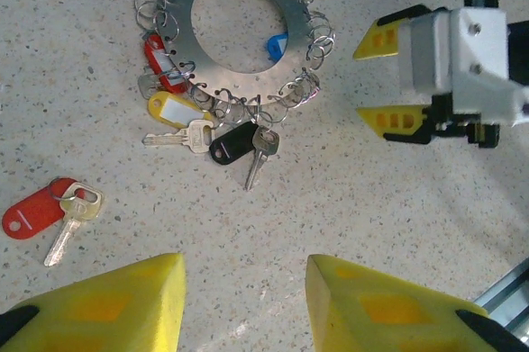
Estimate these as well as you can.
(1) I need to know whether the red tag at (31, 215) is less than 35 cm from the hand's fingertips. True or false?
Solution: true
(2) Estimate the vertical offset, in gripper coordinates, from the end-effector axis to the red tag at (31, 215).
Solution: down by 6.4 cm
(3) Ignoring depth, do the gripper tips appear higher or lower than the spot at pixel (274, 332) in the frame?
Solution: higher
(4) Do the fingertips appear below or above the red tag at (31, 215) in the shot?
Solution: below
